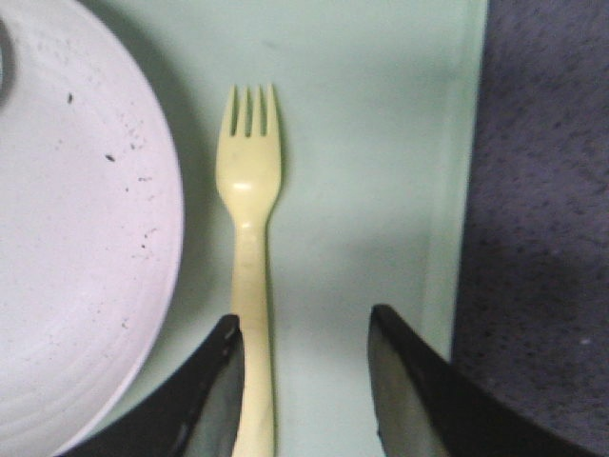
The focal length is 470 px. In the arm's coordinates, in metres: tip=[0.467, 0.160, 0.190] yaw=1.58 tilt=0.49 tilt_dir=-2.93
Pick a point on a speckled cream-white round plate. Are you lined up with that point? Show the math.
Speckled cream-white round plate: pixel (91, 209)
Spot straight below the gripper: (330, 320)
Gap right in the image ≈ -0.095 m
Gap up in the image ≈ 0.046 m
Image right, in the arm's axes = (cos(yaw), sin(yaw)) = (cos(1.58), sin(1.58)) = (-0.009, 1.000)
Image up, in the arm's axes = (-sin(yaw), cos(yaw)) = (-1.000, -0.009)
Move = gap right * image right + gap up * image up = -0.095 * (-0.009, 1.000) + 0.046 * (-1.000, -0.009) = (-0.045, -0.095) m
Target = tip + move = (0.467, 0.160) + (-0.045, -0.095) = (0.422, 0.065) m
Distance to move = sqrt((-0.045)^2 + (-0.095)^2) = 0.105 m
Lined up (within 0.02 m)? 0.105 >= 0.02, so no
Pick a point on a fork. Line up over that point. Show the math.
Fork: pixel (248, 161)
Spot straight below the gripper: (330, 320)
Gap right in the image ≈ -0.030 m
Gap up in the image ≈ 0.062 m
Image right, in the arm's axes = (cos(yaw), sin(yaw)) = (cos(1.58), sin(1.58)) = (-0.009, 1.000)
Image up, in the arm's axes = (-sin(yaw), cos(yaw)) = (-1.000, -0.009)
Move = gap right * image right + gap up * image up = -0.030 * (-0.009, 1.000) + 0.062 * (-1.000, -0.009) = (-0.062, -0.031) m
Target = tip + move = (0.467, 0.160) + (-0.062, -0.031) = (0.405, 0.129) m
Distance to move = sqrt((-0.062)^2 + (-0.031)^2) = 0.069 m
Already lined up (within 0.02 m)? 0.069 >= 0.02, so no
